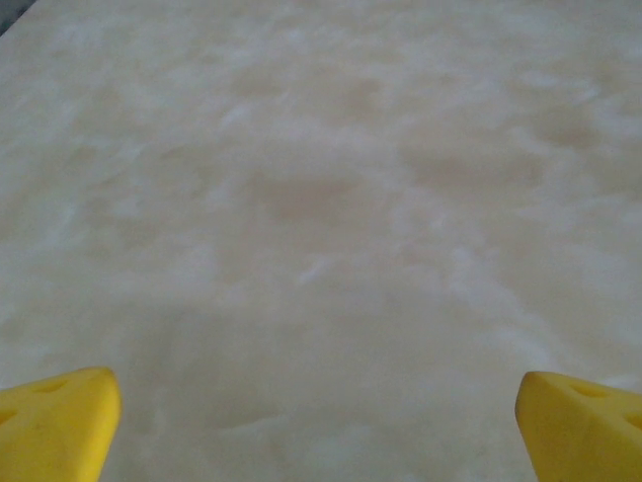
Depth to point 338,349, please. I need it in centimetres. Around 14.8 centimetres.
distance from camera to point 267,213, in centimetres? Around 18.4 centimetres.
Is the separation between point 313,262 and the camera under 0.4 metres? Yes.
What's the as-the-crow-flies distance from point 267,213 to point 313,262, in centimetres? Around 3.4 centimetres.
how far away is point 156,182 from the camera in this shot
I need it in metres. Around 0.194 metres.
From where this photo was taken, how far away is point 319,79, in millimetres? Around 239 millimetres.
